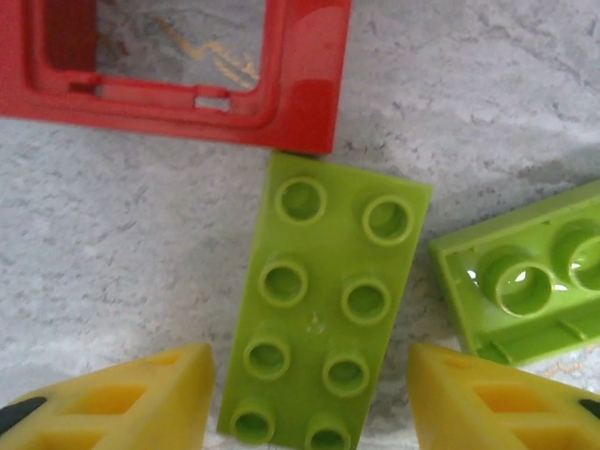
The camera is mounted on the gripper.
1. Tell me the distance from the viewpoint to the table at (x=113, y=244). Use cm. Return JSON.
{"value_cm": 9.3}
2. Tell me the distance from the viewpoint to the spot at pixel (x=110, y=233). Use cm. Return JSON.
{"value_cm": 9.3}
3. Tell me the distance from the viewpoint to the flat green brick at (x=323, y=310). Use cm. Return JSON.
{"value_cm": 7.5}
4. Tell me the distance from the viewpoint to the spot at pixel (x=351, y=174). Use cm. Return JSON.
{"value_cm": 6.9}
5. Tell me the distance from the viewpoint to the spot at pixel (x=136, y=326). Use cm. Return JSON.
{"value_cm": 9.7}
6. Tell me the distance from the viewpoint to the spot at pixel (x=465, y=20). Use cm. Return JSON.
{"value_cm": 8.0}
